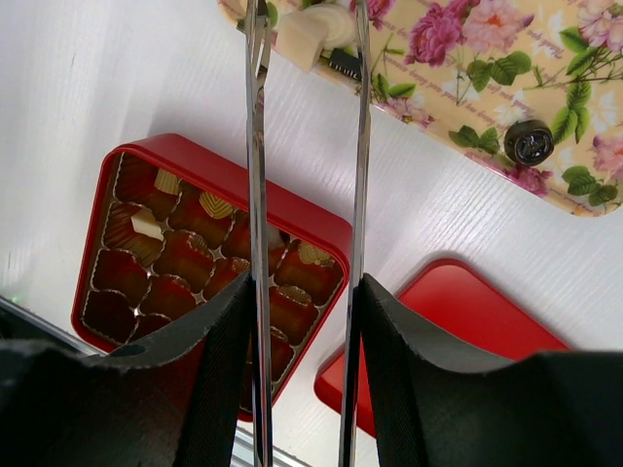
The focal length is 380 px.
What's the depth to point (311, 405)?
37.5cm

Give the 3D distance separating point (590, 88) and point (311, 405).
34.2cm

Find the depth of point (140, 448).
5.9cm

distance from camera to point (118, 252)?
29.6cm

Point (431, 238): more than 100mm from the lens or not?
yes

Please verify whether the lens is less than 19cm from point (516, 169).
no

